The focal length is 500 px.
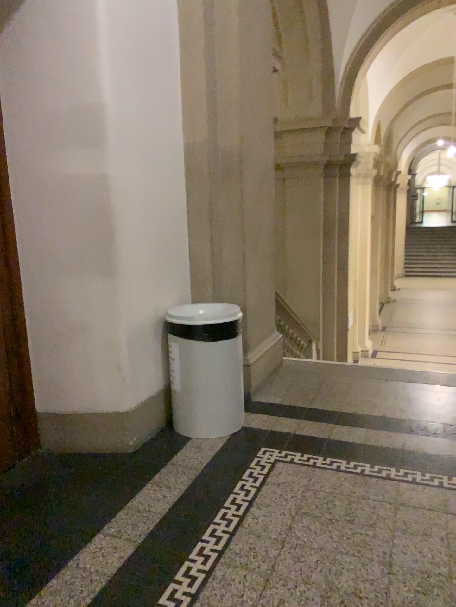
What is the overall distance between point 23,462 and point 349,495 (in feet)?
5.52

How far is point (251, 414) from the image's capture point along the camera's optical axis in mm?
3225

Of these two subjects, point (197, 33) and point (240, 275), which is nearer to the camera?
point (197, 33)

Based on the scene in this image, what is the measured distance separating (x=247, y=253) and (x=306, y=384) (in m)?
1.08

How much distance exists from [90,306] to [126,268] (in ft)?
0.91

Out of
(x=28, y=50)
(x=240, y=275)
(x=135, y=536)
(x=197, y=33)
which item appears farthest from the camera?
(x=240, y=275)

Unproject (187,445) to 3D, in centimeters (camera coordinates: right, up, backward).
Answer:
(-22, -84, -283)

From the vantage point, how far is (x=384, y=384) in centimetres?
368

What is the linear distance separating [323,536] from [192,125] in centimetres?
239

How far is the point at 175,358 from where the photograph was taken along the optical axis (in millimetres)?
2951

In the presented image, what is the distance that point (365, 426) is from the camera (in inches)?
118

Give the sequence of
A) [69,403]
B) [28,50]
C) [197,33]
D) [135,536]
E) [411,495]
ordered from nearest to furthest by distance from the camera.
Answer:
[135,536], [411,495], [28,50], [69,403], [197,33]

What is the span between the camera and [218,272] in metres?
3.37

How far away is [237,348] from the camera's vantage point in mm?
2986

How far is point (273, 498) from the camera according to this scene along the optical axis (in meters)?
2.28

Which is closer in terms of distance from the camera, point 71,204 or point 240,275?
point 71,204

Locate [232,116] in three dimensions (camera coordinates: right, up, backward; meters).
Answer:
(0.04, 1.15, -3.20)

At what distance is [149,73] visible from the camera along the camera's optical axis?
9.36 feet

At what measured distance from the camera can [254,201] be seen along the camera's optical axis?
357cm

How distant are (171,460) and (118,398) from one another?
44 centimetres

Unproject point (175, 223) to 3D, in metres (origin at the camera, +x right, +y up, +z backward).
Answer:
(-0.32, 0.47, -3.18)

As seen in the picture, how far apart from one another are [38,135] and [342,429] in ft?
7.64

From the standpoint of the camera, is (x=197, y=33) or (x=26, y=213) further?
(x=197, y=33)
